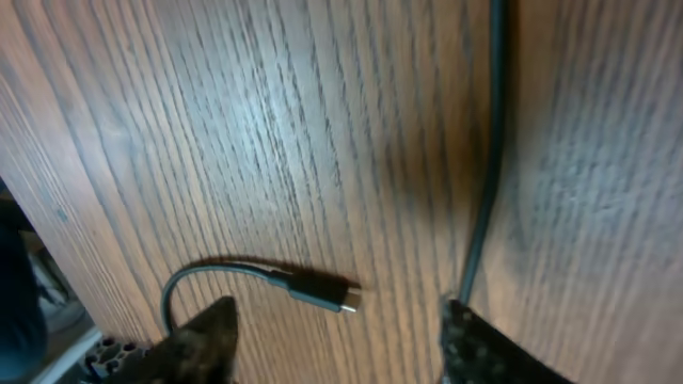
> How far away from the viewer does the small plug near x=321, y=290 sit?
Options: 0.216m | 0.146m
0.146m
> Where along the depth axis is the spot at pixel x=153, y=102, counting from the camera?
Options: 0.134m | 0.193m
0.134m
> How far away does the spot at pixel x=584, y=344 sit from the point where this was shot?
Options: 0.125m | 0.204m | 0.076m | 0.334m
0.125m
> Which one is more in the foreground, the spot at pixel x=260, y=210 or the spot at pixel x=470, y=133?
Options: the spot at pixel x=260, y=210 | the spot at pixel x=470, y=133
the spot at pixel x=470, y=133
